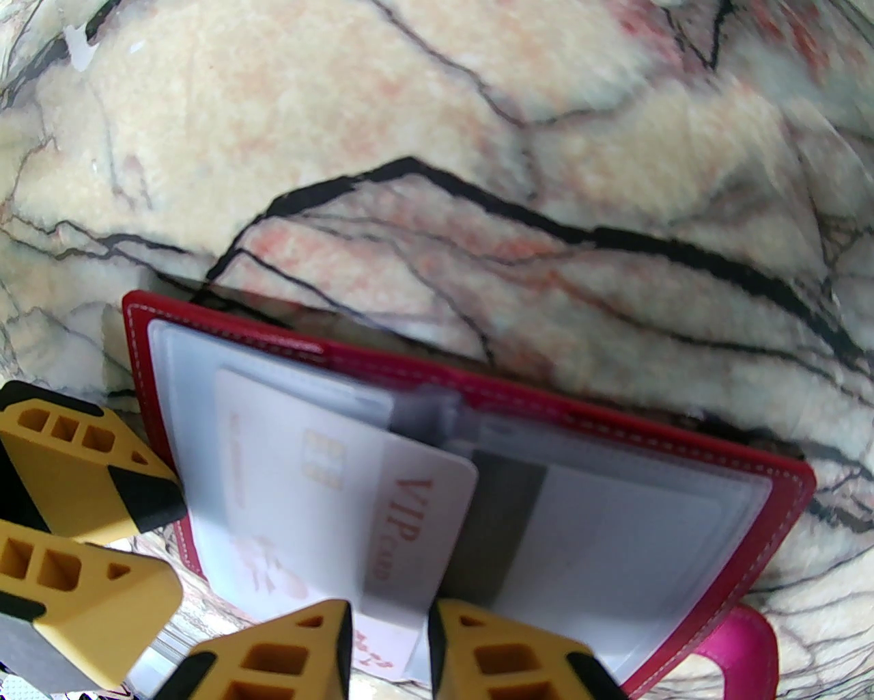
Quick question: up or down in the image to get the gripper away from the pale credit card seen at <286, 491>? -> down
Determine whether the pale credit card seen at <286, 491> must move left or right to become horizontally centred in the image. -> right
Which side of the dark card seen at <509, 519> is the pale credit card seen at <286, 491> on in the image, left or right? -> left
